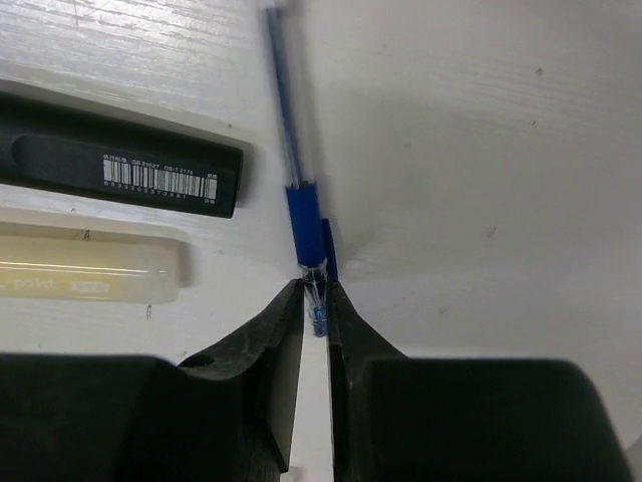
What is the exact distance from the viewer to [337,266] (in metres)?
0.150

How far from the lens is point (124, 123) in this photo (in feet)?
0.370

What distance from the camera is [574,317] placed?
0.168 meters

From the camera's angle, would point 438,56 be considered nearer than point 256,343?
No

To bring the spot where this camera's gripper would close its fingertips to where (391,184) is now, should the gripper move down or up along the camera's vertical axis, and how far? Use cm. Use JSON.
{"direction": "up", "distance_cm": 3.7}

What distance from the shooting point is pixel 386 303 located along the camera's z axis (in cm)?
16.1

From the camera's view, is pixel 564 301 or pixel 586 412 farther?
pixel 564 301

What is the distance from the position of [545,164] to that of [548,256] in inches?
1.56

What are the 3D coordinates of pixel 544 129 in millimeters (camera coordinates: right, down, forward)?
(68, -35, 124)

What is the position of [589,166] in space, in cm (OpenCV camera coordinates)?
(8.7, -2.4, 13.1)

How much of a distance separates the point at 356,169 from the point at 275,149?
0.089 feet

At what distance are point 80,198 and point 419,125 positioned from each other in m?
0.115

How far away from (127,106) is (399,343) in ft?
0.451

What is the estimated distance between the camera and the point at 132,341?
0.168 meters

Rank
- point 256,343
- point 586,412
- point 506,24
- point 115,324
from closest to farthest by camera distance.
1. point 586,412
2. point 256,343
3. point 506,24
4. point 115,324

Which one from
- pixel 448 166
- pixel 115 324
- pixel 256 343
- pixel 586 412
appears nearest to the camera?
pixel 586 412

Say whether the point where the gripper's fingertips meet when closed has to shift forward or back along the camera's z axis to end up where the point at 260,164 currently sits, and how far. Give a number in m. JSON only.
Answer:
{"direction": "back", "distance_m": 0.022}

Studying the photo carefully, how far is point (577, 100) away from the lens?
0.391ft

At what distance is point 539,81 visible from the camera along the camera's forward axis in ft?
0.380

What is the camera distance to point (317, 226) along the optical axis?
0.134m

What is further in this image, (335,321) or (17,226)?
(17,226)

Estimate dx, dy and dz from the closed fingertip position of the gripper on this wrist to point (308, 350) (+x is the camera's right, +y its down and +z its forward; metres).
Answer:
(-0.004, 0.031, 0.025)

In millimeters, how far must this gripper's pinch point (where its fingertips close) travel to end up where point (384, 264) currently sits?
28

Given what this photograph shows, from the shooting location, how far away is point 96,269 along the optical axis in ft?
0.437

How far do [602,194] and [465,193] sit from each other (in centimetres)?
4.9

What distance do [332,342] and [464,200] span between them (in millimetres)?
76

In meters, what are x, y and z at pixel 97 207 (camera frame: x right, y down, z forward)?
(-0.080, -0.011, 0.134)
